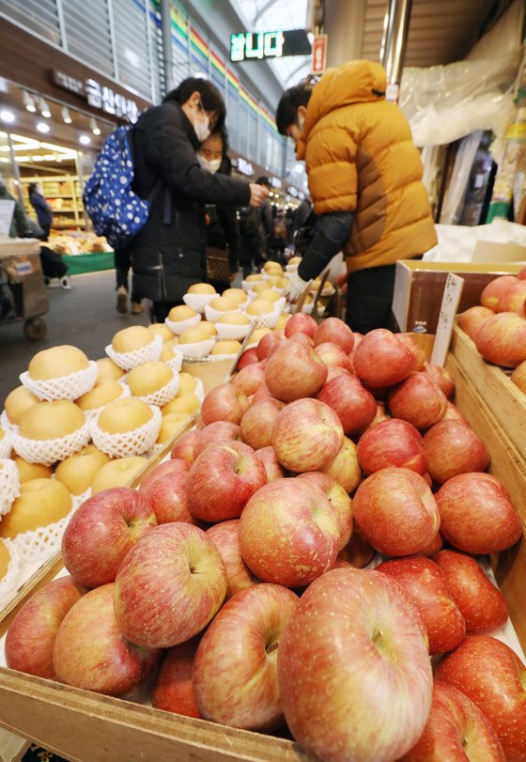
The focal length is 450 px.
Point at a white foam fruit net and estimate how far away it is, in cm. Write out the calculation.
Position in the image: (63, 384)
Opposite edges: (23, 385), (96, 380)
Size in pixels = sqrt((96 - 23)**2 + (385 - 380)**2) = 73 px
Actual size ~ 10.0 cm
Distance from the camera = focal length * actual size / size in pixels = 450 * 10.0 / 73 = 61.6 cm
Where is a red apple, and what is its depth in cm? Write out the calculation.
Position in the image: (244, 660)
Opposite edges: (229, 723), (261, 584)
Size in pixels = sqrt((261 - 229)**2 + (723 - 584)**2) = 143 px
Actual size ~ 9.3 cm
Distance from the camera = focal length * actual size / size in pixels = 450 * 9.3 / 143 = 29.3 cm
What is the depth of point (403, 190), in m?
0.865
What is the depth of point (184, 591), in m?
0.303
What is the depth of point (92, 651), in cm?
31.4
